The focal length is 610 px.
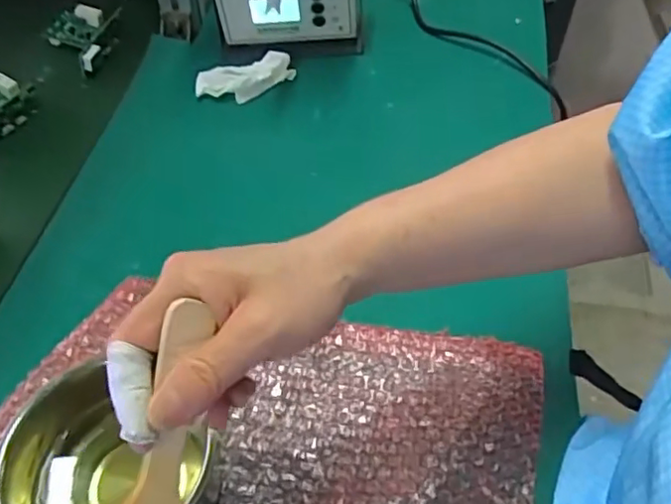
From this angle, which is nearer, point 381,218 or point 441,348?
point 381,218

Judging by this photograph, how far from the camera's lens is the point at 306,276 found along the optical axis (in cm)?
26.7

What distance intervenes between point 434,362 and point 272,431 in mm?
126

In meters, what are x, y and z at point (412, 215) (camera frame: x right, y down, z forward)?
(0.038, -0.018, 0.297)

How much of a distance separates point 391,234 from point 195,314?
0.10 m

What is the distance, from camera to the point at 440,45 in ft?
2.22

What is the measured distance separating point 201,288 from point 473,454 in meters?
0.23

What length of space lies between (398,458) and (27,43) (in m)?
0.65

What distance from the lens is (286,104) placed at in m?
0.65

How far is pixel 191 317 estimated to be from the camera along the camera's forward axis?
252 mm

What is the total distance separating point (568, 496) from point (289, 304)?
23.4cm

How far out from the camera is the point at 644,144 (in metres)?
0.27

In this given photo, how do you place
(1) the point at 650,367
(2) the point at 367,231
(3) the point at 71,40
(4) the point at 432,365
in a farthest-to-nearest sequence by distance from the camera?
(1) the point at 650,367 > (3) the point at 71,40 > (4) the point at 432,365 > (2) the point at 367,231

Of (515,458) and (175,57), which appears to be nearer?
(515,458)

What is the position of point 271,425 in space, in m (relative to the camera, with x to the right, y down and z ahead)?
(-0.045, 0.121, 0.423)

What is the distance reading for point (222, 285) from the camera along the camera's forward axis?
0.25 metres

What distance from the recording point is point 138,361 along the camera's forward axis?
0.813 feet

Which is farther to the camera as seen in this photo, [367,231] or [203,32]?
[203,32]

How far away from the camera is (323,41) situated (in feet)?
2.27

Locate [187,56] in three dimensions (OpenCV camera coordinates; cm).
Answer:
(-17.3, -22.9, 70.7)

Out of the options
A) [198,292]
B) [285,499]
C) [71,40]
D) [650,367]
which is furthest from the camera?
[650,367]

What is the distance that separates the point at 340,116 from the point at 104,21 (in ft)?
1.10

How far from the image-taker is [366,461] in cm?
39.6
